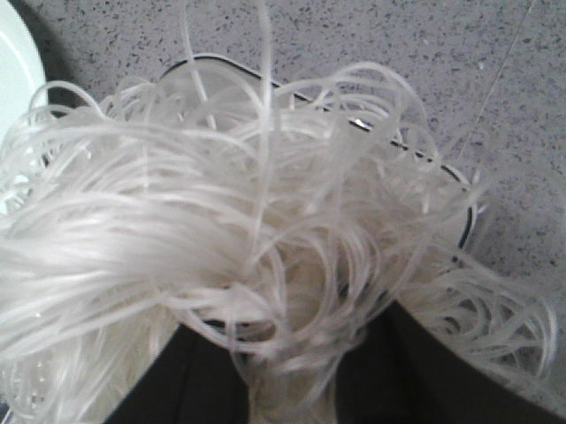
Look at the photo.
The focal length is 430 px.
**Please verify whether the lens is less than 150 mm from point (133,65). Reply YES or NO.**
NO

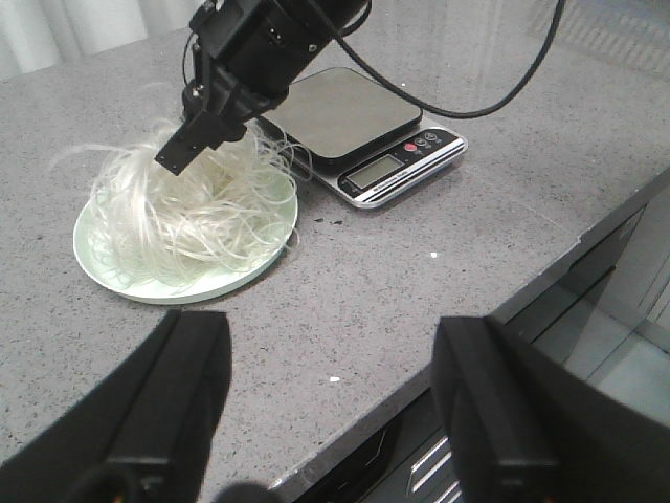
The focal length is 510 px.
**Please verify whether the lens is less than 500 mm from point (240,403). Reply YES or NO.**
YES

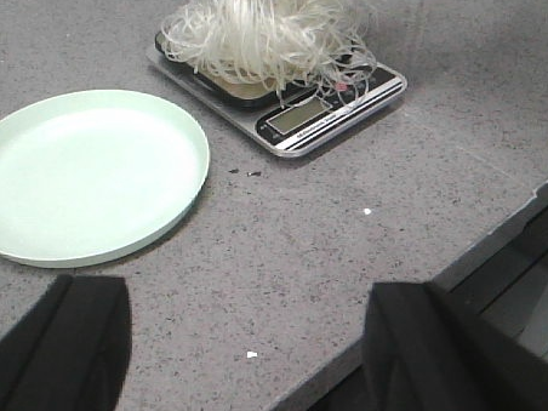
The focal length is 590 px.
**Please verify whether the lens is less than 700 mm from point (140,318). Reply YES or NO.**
YES

